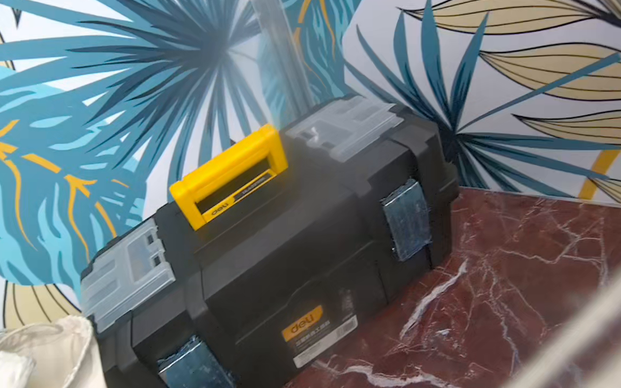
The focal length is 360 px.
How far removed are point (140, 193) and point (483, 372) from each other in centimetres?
47.7

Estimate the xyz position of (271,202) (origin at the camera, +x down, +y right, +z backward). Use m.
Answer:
(0.010, -0.041, -0.363)

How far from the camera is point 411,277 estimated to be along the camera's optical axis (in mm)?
449

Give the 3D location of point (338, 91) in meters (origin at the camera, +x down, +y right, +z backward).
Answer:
(-0.171, 0.044, -0.682)

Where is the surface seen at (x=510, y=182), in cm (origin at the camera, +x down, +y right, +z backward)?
(-1.3, 30.0, -59.8)

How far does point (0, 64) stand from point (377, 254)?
464 mm

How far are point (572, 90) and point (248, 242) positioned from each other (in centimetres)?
42.3

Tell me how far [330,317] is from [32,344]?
277 millimetres

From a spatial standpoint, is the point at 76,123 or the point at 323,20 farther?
the point at 323,20

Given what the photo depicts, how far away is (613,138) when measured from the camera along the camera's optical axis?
0.487 m

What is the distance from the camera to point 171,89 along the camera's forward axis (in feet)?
1.771

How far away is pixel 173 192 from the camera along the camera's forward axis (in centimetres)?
34.3

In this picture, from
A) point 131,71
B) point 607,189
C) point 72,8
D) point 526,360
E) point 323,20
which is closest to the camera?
point 526,360

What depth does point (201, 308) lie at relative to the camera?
0.300 m

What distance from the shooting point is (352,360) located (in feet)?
1.334

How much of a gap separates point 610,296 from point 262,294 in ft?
1.114

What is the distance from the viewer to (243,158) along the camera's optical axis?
1.198 feet

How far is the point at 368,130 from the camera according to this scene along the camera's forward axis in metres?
0.401

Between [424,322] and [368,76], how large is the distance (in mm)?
380

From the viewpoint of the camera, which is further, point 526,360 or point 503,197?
point 503,197

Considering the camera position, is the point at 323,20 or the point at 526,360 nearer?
the point at 526,360

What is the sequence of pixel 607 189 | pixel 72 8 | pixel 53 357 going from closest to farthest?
pixel 53 357
pixel 72 8
pixel 607 189

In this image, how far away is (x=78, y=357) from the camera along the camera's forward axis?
0.855 feet
